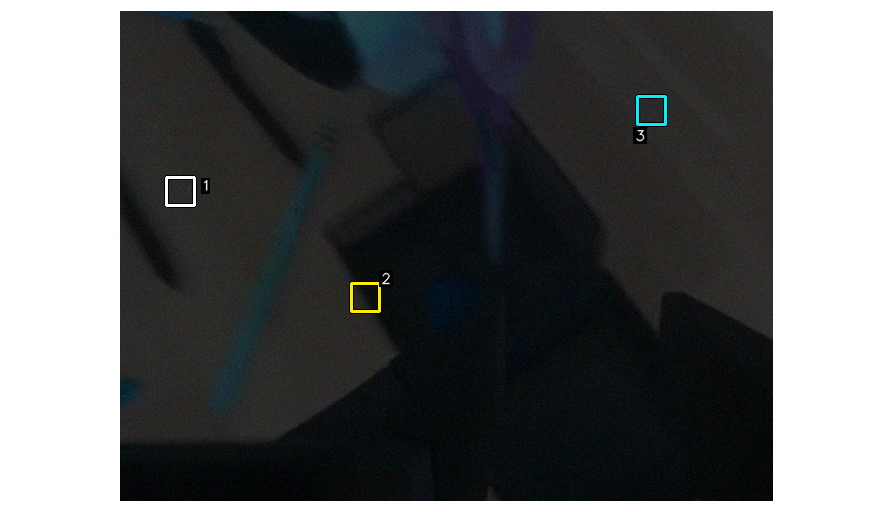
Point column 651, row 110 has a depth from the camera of 34.0 cm.
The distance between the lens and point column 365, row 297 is 33.2 cm.
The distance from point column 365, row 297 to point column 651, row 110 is 19.6 cm.
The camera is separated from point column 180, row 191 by 38.9 cm.
